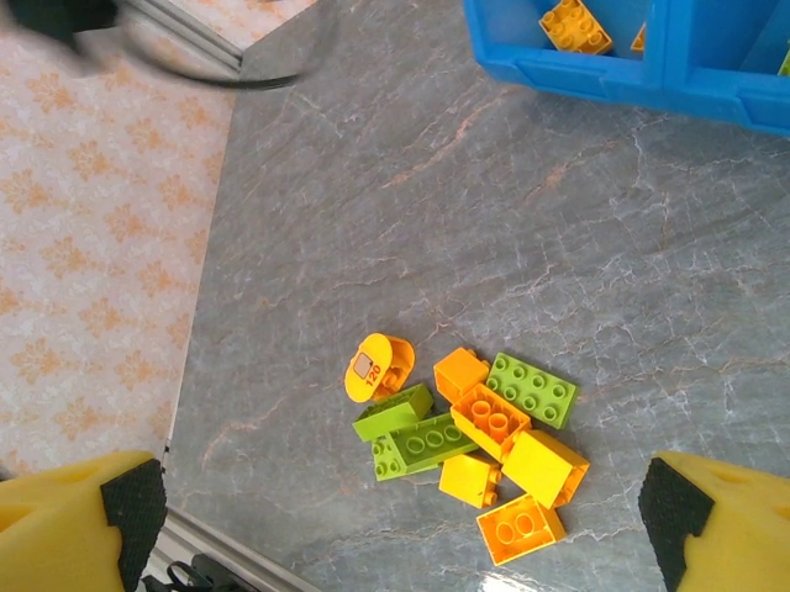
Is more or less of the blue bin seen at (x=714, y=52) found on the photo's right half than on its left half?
more
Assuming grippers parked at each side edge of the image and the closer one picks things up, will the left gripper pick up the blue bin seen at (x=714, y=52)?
no
